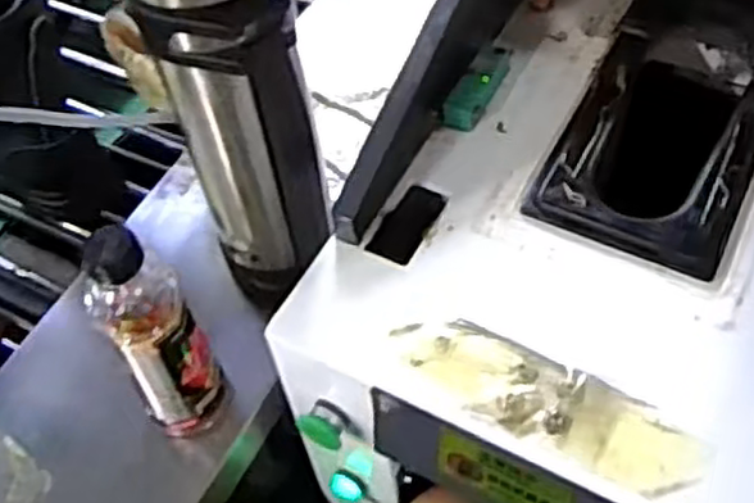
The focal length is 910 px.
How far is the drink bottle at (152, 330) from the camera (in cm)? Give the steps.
Edge pixels: (93, 233), (210, 422)
Real size ≈ 17.1 cm
Size in the image = √((210 − 93)² + (422 − 233)²) = 222 px
Distance from the camera = focal length × real size ÷ size in the image = 910 × 17.1 ÷ 222 = 70.1 cm
